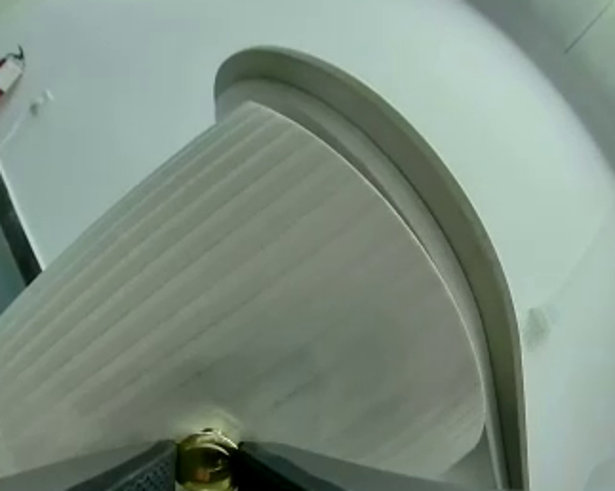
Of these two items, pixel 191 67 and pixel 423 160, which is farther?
pixel 191 67

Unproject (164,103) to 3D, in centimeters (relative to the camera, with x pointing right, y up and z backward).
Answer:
(-43.1, 49.1, -85.0)

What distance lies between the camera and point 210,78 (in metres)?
0.889

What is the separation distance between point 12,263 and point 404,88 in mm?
1436

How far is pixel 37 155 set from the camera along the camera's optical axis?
75.7 centimetres

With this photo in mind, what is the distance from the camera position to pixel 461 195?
0.159 meters

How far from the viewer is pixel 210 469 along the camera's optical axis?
0.229 feet

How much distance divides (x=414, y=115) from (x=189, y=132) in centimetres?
69.4

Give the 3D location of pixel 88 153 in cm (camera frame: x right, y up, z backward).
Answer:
(-69.7, 35.2, -78.1)

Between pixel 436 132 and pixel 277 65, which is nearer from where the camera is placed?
pixel 277 65

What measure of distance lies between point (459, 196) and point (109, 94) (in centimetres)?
114.9

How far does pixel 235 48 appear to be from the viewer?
3.043 feet

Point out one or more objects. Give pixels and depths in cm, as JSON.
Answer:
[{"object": "small brass knob", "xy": [206, 463], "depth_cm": 7.0}]

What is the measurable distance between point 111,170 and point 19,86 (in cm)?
78.9

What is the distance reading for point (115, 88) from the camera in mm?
850

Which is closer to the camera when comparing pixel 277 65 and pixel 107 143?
pixel 277 65

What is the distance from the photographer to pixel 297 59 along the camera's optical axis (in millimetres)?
188

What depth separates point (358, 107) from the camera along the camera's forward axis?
175 millimetres
